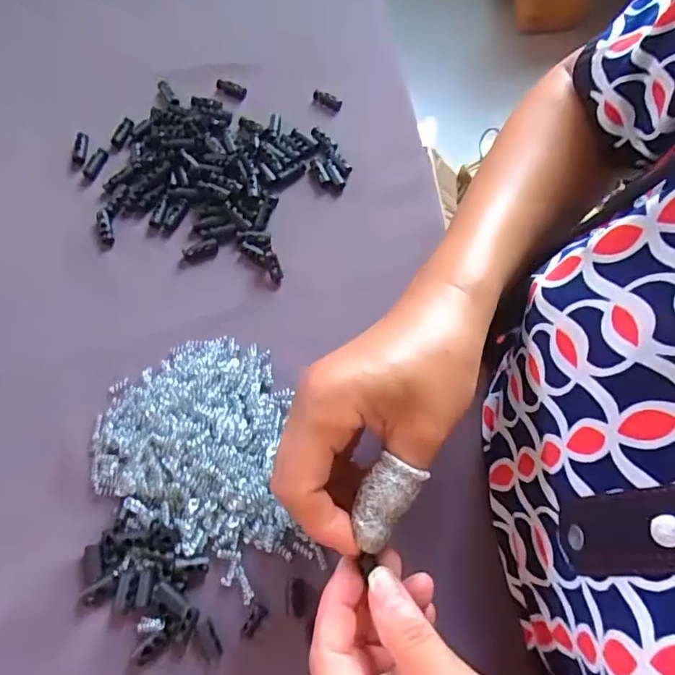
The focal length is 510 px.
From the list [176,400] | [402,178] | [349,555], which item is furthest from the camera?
[402,178]

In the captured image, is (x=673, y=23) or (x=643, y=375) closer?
(x=643, y=375)

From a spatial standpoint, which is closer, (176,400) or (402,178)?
(176,400)

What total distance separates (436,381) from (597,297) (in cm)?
7.5

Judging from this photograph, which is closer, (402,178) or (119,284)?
(119,284)

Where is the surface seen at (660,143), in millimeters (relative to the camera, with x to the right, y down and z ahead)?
(166, -100, 265)

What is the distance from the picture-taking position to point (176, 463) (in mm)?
288

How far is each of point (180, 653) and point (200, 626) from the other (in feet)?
0.049

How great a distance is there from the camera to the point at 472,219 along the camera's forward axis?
0.288 metres

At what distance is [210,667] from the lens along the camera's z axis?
0.262m

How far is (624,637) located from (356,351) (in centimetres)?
14.7

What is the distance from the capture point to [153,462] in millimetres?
289

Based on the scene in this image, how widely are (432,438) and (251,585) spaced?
0.138m

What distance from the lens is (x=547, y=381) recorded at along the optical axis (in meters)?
0.237

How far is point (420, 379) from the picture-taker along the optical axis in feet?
0.725

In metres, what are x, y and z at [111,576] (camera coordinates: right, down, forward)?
(-0.120, 0.127, 0.274)

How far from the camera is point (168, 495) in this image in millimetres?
285

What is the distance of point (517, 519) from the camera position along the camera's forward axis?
10.67 inches

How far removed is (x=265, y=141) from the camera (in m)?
0.404

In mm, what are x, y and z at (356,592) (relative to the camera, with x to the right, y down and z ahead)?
(8, 111, 224)

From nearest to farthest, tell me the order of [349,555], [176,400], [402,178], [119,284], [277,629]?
[349,555] → [277,629] → [176,400] → [119,284] → [402,178]

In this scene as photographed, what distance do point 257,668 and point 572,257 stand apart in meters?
0.256

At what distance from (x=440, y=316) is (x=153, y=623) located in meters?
0.214
